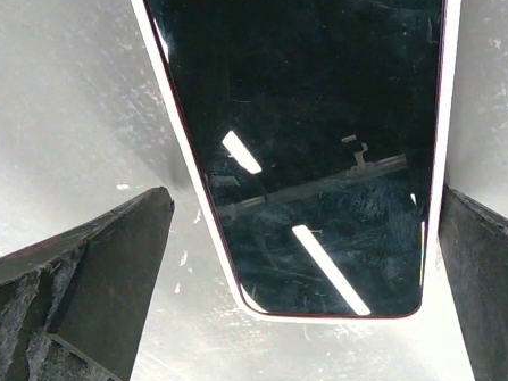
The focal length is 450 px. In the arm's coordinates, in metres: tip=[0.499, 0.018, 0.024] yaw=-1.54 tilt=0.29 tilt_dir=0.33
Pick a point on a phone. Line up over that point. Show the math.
Phone: pixel (298, 85)
Going straight down, the gripper lands at: (303, 195)
Gap right in the image ≈ -0.001 m
Gap up in the image ≈ 0.046 m
Image right, in the arm's axes = (cos(yaw), sin(yaw)) = (cos(-1.54), sin(-1.54)) = (0.031, -1.000)
Image up, in the arm's axes = (-sin(yaw), cos(yaw)) = (1.000, 0.031)
Move = gap right × image right + gap up × image up = -0.001 × (0.031, -1.000) + 0.046 × (1.000, 0.031) = (0.046, 0.002) m
Goal = tip + move = (0.499, 0.018) + (0.046, 0.002) = (0.545, 0.020) m
Distance to move = √(0.046² + 0.002²) = 0.046 m
Lined up already (within 0.02 m)? 0.046 ≥ 0.02, so no
